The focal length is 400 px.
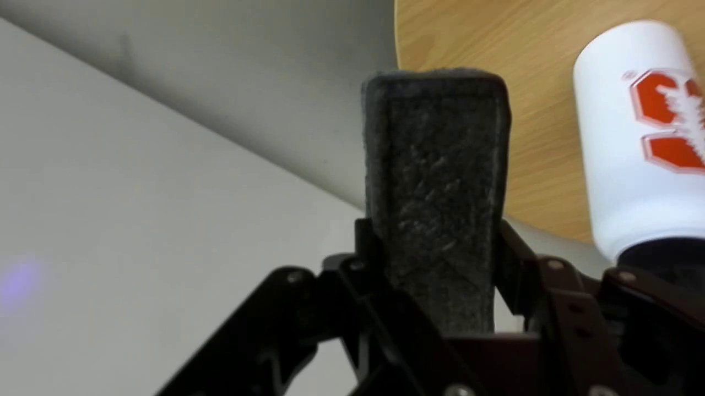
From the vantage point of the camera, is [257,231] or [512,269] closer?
[512,269]

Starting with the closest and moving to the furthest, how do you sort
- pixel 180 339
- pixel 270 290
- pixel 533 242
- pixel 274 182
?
pixel 270 290 < pixel 180 339 < pixel 274 182 < pixel 533 242

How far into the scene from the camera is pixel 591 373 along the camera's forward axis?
7.4cm

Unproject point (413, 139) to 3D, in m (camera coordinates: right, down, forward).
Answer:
(0.019, -0.020, 0.137)

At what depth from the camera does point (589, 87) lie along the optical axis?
0.364 m

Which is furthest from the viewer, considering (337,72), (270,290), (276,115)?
(337,72)

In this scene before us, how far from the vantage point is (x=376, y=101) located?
5.30 inches

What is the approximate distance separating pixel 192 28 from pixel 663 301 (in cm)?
50.3

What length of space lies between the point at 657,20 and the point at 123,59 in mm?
502

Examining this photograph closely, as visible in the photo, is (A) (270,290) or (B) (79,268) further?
(B) (79,268)

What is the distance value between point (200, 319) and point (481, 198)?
12.44 inches

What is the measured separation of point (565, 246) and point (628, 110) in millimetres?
420

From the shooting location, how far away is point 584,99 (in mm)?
367

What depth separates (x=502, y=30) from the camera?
389 mm

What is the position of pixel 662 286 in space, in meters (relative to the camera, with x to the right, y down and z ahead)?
(0.085, 0.025, 0.113)

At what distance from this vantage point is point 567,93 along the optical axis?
433mm

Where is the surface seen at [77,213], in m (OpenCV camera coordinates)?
(-0.231, 0.012, 0.335)

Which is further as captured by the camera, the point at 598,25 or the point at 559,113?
the point at 559,113

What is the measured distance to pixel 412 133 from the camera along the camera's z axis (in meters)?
0.136

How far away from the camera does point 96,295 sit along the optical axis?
329 mm

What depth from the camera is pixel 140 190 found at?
0.369 meters

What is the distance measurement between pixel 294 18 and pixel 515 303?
21.48 inches
